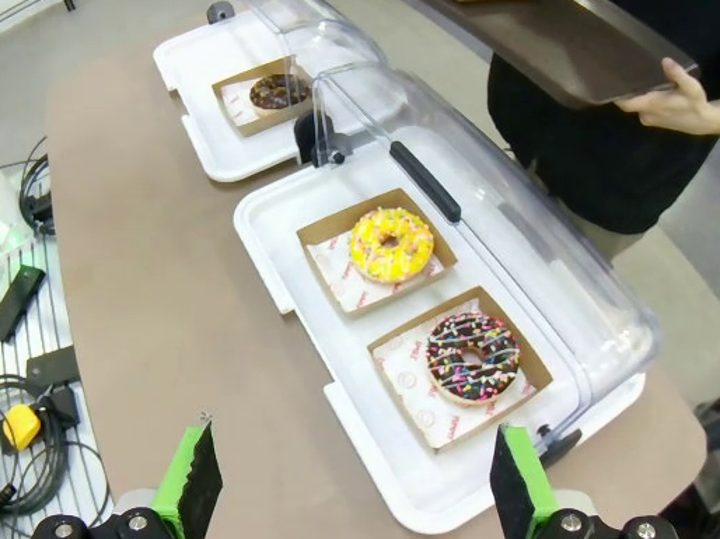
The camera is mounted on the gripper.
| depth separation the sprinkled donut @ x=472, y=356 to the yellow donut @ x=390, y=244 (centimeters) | 9.3 |
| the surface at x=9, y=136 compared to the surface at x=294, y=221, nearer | surface at x=294, y=221 |
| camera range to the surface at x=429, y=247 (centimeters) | 56.1 |
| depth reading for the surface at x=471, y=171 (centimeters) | 45.5 |
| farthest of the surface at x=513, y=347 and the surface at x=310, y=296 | surface at x=310, y=296 |
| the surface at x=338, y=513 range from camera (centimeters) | 44.2 |
